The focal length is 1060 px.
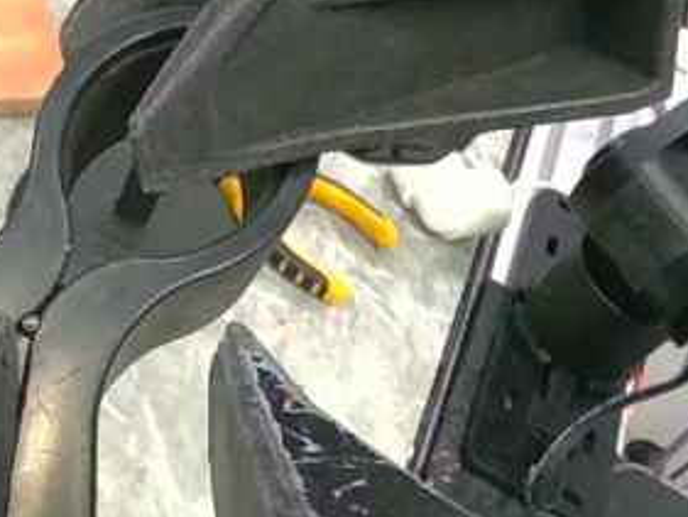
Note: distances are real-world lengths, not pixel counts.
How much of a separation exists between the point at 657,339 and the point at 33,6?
351 mm

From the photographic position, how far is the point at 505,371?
1.731 ft

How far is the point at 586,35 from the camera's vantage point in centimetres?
17.0

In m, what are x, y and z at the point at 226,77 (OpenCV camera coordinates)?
(-0.017, -0.025, 0.148)

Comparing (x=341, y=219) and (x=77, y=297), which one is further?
(x=341, y=219)

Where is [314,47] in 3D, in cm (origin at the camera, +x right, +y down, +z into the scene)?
(-0.5, -3.0, 15.2)

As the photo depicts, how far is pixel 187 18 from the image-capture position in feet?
0.588

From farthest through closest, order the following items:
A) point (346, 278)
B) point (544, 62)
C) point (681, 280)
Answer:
point (346, 278)
point (681, 280)
point (544, 62)

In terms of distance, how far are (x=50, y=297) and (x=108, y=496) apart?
286mm

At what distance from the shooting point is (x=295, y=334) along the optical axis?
50.5 centimetres

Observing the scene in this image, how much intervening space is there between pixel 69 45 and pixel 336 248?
375 mm

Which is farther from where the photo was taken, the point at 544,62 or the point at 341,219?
the point at 341,219

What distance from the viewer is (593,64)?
6.64 inches

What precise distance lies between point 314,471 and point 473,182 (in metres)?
0.490

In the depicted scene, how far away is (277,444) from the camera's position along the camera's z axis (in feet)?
0.321

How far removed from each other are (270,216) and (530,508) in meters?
0.357

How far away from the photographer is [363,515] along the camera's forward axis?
8.3 cm

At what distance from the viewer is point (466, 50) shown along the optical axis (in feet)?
0.538

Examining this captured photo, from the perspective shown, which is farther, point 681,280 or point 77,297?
point 681,280

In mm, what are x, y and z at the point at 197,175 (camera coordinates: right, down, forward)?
(-22, -12, 153)

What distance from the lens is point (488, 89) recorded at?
16.6cm

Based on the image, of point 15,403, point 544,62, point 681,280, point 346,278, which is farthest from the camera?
point 346,278

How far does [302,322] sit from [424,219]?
100mm
